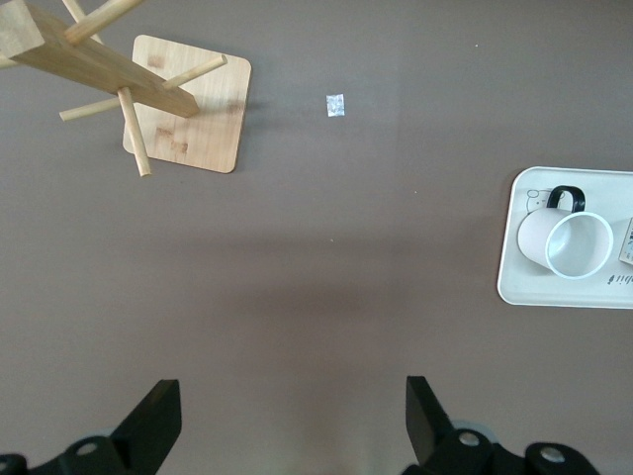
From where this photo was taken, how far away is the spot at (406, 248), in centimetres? 59.7 centimetres.
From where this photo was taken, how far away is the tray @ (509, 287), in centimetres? 61.3 centimetres.
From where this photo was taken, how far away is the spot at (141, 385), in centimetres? 63.0 centimetres.
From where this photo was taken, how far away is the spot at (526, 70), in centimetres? 54.9 centimetres.
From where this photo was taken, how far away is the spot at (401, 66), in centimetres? 54.2 centimetres.
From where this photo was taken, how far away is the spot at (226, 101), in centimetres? 53.9 centimetres.
